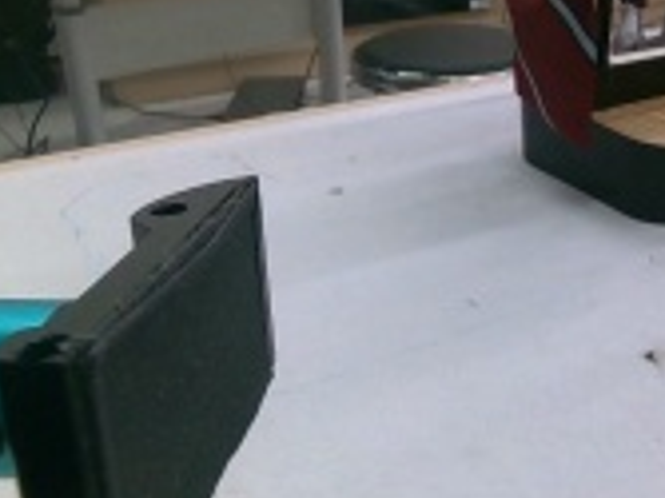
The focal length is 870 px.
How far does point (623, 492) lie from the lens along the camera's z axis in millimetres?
183

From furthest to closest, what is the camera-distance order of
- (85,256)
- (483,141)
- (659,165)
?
(483,141) > (85,256) > (659,165)

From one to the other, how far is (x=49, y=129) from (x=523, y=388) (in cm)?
241.5

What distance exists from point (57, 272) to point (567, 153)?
182 mm

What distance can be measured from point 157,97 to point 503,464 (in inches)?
101.25

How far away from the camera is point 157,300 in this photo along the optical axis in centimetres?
8.0

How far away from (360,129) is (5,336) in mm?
334

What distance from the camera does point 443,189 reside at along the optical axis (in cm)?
33.8

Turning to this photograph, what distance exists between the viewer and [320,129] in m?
0.41

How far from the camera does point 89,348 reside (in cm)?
7.1

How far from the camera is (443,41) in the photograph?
56.16 inches

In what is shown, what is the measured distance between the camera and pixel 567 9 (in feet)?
0.89

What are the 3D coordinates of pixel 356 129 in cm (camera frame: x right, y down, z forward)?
(1.2, -5.6, 40.9)

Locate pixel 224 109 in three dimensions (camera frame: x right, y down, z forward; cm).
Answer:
(-28.2, -38.7, 247.1)

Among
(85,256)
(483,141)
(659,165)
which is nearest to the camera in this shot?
(659,165)

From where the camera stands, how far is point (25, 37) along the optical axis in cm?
260.5

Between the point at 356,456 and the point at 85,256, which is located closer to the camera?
the point at 356,456

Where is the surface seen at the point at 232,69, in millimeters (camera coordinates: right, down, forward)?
(-284, -539, 2673)

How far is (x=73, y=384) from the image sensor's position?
71 millimetres

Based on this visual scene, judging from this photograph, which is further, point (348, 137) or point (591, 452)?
point (348, 137)

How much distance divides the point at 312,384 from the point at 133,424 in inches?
6.18

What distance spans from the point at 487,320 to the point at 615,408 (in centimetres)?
5.2

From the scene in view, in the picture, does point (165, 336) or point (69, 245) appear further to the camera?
point (69, 245)
